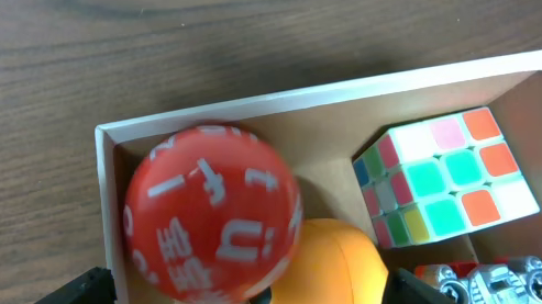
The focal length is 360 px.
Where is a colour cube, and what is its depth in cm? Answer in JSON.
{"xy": [441, 179], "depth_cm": 16.6}
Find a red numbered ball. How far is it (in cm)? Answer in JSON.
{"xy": [213, 212], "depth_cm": 10.4}
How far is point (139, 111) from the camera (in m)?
0.235
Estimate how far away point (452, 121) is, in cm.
17.5
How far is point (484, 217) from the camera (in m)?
0.161
